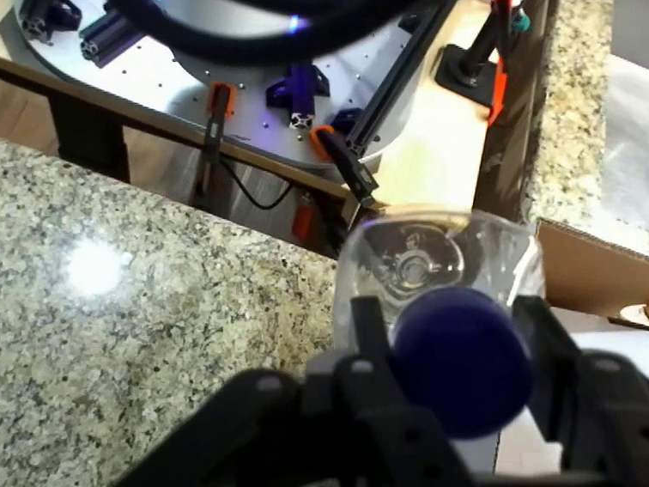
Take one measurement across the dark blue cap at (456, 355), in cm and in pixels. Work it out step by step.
Physical span ≈ 3.6 cm
Endpoints: (424, 294), (496, 431)
Span in the image = √((496 - 424)² + (431 - 294)²) = 155 px
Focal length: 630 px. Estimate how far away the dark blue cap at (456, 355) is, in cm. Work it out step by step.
Depth = focal length × physical span / span in the image = 630 × 3.6 / 155 = 14.6 cm
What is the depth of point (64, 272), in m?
0.58
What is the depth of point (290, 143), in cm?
67.7
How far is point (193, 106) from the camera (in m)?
0.67
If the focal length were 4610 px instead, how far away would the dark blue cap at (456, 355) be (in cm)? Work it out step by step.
Depth = focal length × physical span / span in the image = 4610 × 3.6 / 155 = 107.1 cm
